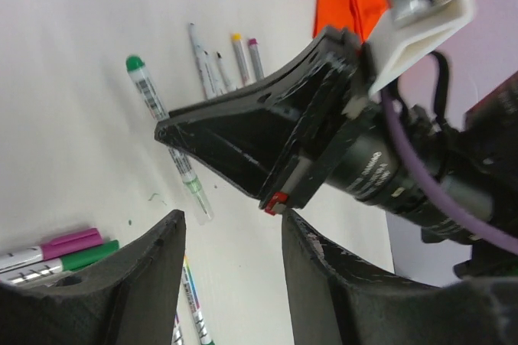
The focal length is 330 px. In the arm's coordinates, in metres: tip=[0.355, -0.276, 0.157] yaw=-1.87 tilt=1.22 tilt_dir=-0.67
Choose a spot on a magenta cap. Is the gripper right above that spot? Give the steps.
Magenta cap: at (86, 239)
Spot straight below the gripper: (99, 224)
Error right in the picture ≈ -0.013 m
Error up in the picture ≈ -0.010 m
Picture right, in the arm's axes = (cos(yaw), sin(yaw)) = (cos(-1.87), sin(-1.87)) = (-0.295, -0.956)
Picture up, in the arm's axes = (-sin(yaw), cos(yaw)) = (0.956, -0.295)
Move = error right × picture right + error up × picture up = -0.013 × (-0.295, -0.956) + (-0.010) × (0.956, -0.295) = (-0.006, 0.015) m
New position = tip + move = (0.355, -0.276) + (-0.006, 0.015) = (0.349, -0.261) m
Length of the move = √((-0.006)² + 0.015²) = 0.016 m
Lined up (within 0.02 m)? 0.016 < 0.02, so yes
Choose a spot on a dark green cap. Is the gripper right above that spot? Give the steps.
Dark green cap: at (75, 261)
Spot straight below the gripper: (99, 224)
Error right in the picture ≈ -0.018 m
Error up in the picture ≈ -0.026 m
Picture right, in the arm's axes = (cos(yaw), sin(yaw)) = (cos(-1.87), sin(-1.87)) = (-0.295, -0.956)
Picture up, in the arm's axes = (-sin(yaw), cos(yaw)) = (0.956, -0.295)
Move = error right × picture right + error up × picture up = -0.018 × (-0.295, -0.956) + (-0.026) × (0.956, -0.295) = (-0.020, 0.025) m
New position = tip + move = (0.355, -0.276) + (-0.020, 0.025) = (0.335, -0.251) m
Length of the move = √((-0.020)² + 0.025²) = 0.032 m
Lined up (within 0.02 m)? 0.032 ≥ 0.02, so no
